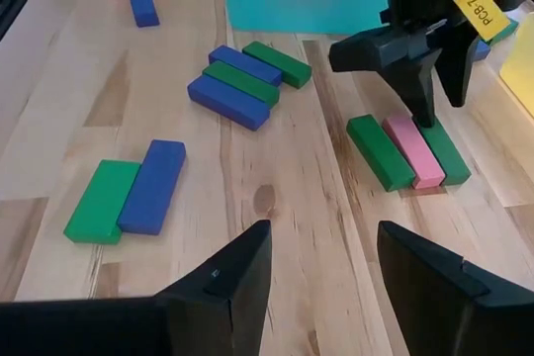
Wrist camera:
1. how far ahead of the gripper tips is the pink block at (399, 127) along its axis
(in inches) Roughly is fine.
8
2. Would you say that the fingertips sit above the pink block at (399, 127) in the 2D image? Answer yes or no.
no
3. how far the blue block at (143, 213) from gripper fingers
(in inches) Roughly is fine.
6
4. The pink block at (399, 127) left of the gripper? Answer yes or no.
no
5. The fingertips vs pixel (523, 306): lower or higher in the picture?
higher
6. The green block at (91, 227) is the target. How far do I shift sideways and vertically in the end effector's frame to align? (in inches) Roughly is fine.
6 to the left, 2 down
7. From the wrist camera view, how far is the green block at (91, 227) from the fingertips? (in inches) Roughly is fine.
7
